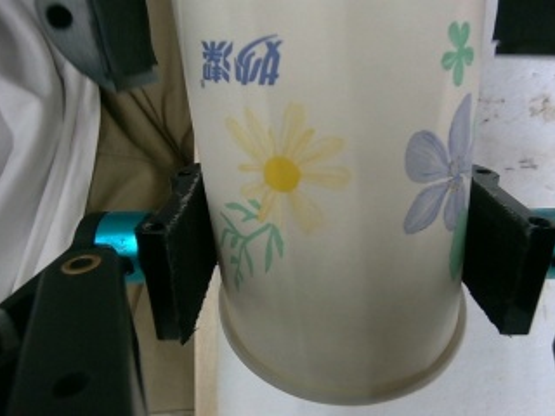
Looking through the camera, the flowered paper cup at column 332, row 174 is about seven centimetres away.
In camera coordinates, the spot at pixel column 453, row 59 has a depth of seven centimetres.
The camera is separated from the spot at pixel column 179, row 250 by eight centimetres.
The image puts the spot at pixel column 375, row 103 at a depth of six centimetres.
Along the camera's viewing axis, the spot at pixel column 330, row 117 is seven centimetres out.
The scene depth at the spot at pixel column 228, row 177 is eight centimetres.
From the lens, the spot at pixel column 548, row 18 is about seven centimetres away.
